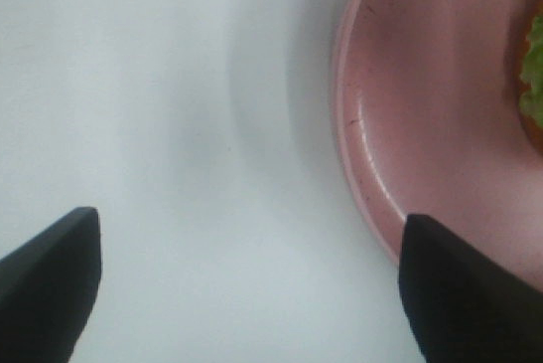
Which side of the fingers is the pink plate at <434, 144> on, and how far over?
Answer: Something like 77 millimetres right.
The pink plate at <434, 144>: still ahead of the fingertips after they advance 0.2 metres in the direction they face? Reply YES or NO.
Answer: NO
